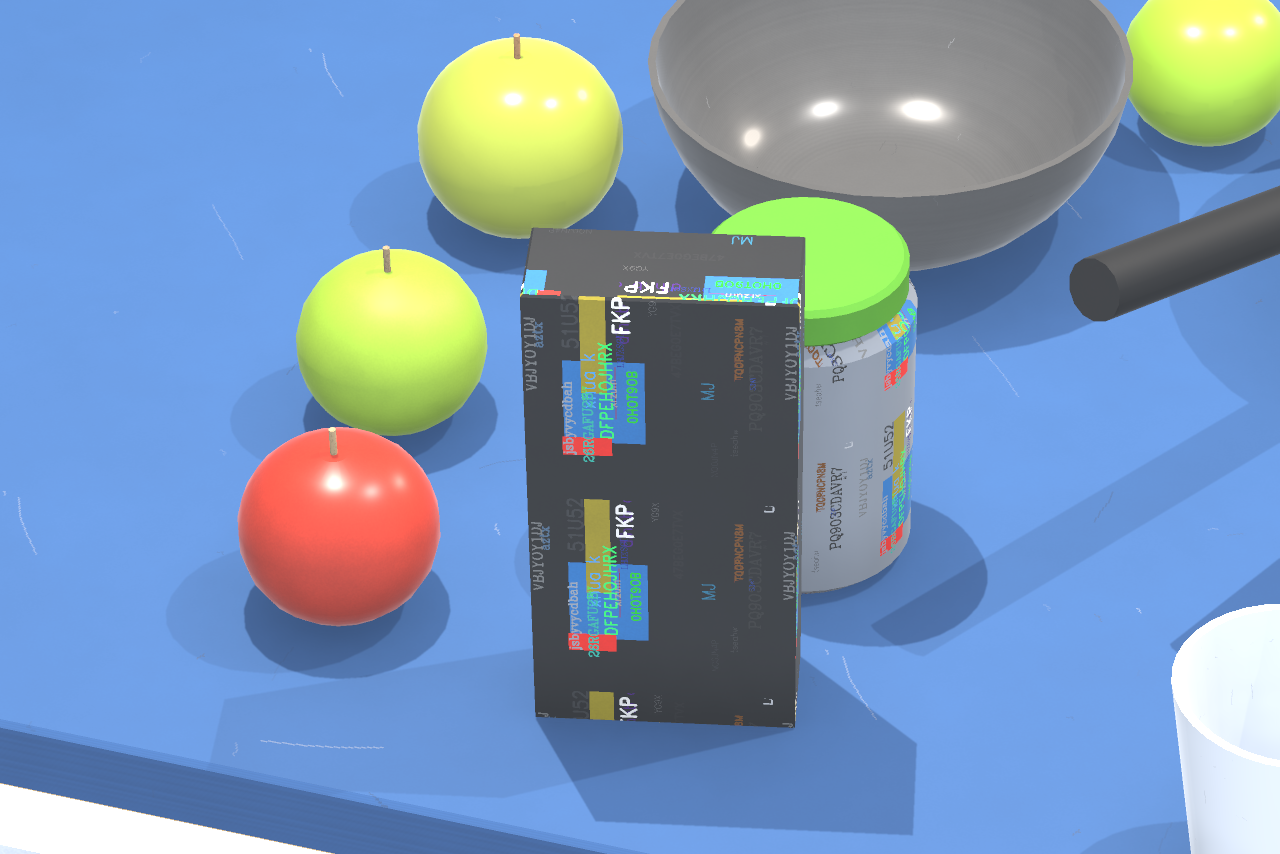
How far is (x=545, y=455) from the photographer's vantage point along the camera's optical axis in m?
1.396

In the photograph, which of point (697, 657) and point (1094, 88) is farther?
point (1094, 88)

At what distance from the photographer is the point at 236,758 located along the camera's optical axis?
1451 mm

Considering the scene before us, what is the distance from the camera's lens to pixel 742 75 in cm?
172.3

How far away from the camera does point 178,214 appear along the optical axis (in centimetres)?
170.5

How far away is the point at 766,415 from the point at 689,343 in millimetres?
37

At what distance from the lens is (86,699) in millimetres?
1476

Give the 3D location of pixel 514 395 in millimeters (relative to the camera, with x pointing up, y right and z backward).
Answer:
(12, -47, -1609)

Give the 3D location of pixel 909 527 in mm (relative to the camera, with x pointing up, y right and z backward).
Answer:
(-35, 95, -1529)

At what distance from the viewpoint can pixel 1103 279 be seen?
142.2cm

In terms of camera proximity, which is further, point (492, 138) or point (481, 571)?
point (492, 138)

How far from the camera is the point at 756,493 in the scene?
4.588ft

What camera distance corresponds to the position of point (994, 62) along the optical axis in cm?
173.0

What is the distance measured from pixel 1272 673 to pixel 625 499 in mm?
215

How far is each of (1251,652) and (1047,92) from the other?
386 mm

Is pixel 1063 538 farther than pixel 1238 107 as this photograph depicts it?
No

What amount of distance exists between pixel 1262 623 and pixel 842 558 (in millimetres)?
175
